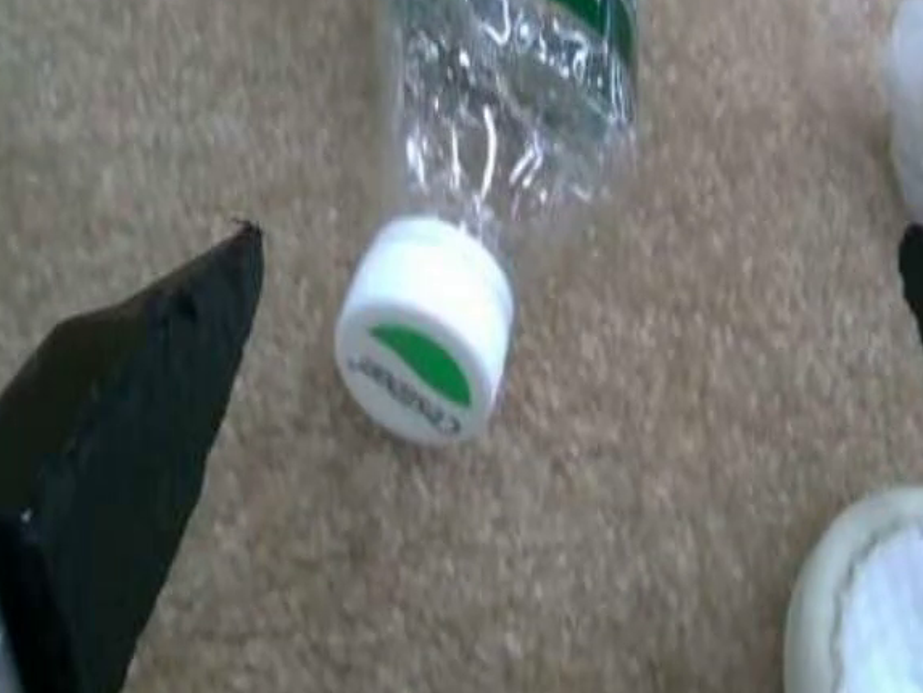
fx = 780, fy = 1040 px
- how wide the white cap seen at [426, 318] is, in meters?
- 0.031 meters.
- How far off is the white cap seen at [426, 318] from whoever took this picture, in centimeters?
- 14.3 centimeters.
